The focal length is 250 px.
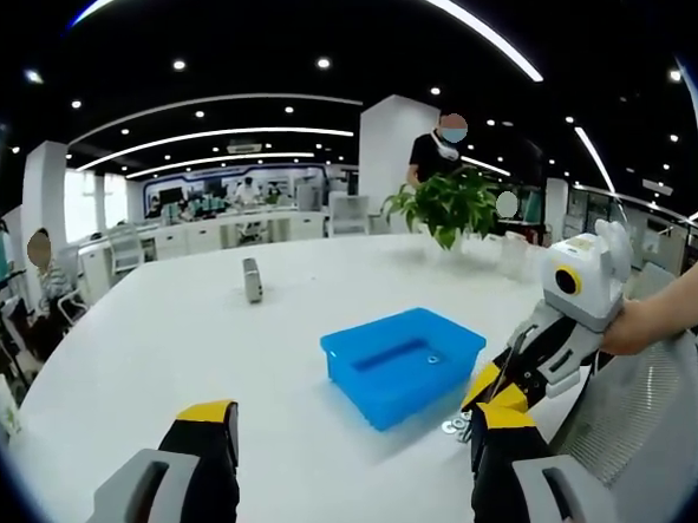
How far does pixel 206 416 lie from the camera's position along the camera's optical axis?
74 millimetres

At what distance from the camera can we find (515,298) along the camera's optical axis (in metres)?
0.504

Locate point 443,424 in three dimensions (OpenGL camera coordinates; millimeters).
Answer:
(94, -161, -197)

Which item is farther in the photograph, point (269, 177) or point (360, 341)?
point (269, 177)

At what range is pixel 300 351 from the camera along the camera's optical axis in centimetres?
32.9

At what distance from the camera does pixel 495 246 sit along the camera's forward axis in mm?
1161

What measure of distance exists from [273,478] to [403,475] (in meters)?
0.109

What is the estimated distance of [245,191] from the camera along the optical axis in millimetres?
4694

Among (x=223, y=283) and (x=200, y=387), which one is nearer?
(x=200, y=387)

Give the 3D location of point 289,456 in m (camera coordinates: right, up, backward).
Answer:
(-0.054, -0.169, -0.165)

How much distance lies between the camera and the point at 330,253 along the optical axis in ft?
2.966

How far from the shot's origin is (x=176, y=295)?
20.04 inches

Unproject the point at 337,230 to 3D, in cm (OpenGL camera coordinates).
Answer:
(-14.0, 36.4, -294.5)

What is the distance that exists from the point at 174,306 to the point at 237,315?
18.3 centimetres

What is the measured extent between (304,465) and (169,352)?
280 millimetres

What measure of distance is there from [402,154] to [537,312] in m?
3.041

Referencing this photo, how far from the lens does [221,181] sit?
180.64 inches

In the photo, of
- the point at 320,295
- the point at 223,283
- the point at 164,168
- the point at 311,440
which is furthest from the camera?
the point at 164,168

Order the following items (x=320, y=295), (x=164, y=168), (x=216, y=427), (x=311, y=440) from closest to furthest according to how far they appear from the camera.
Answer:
(x=216, y=427) → (x=311, y=440) → (x=320, y=295) → (x=164, y=168)

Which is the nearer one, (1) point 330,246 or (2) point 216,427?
(2) point 216,427

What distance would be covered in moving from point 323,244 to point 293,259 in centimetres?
25.2

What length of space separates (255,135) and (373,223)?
3482 millimetres

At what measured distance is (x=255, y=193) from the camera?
4.811 metres
